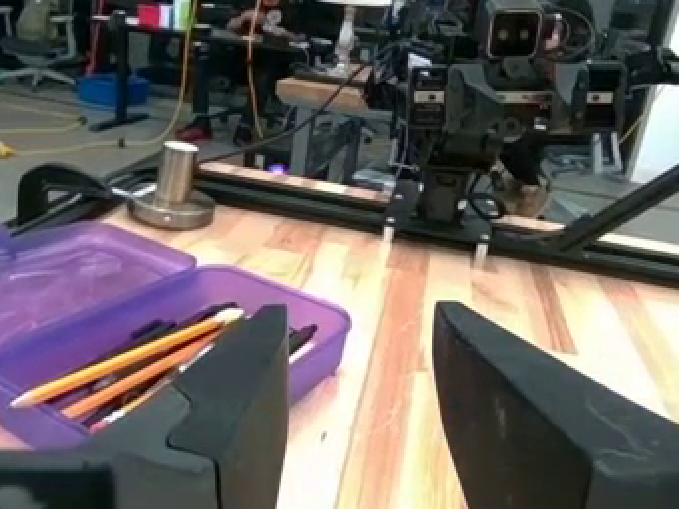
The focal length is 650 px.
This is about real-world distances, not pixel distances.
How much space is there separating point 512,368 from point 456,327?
16 mm

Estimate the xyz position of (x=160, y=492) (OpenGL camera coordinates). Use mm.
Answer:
(-11, -14, -38)

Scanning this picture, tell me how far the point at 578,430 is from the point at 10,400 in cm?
33.0

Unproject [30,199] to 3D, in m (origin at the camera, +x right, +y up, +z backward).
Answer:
(-0.337, 0.060, -0.685)

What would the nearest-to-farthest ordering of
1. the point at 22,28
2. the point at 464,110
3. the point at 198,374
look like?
1. the point at 198,374
2. the point at 464,110
3. the point at 22,28

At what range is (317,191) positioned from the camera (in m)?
0.823

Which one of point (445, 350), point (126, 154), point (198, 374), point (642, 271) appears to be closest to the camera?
point (198, 374)

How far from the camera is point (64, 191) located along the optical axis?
0.698 metres

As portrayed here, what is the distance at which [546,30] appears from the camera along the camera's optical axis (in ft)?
1.842

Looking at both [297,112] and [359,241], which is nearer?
[359,241]

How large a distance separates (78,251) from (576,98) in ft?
1.461

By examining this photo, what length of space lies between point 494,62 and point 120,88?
4084 mm

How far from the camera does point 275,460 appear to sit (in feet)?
0.290

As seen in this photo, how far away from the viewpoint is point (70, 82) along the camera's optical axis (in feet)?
15.206

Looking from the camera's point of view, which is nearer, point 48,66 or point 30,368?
point 30,368

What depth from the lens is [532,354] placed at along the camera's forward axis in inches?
3.42

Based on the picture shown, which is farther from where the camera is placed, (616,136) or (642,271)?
(642,271)

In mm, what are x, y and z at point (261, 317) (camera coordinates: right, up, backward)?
(-12, -9, -98)

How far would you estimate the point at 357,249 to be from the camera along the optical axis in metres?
0.701

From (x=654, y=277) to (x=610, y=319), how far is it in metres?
0.142

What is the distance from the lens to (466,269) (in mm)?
696

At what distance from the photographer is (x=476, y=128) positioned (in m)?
0.566

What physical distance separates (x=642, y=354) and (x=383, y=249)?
273 millimetres
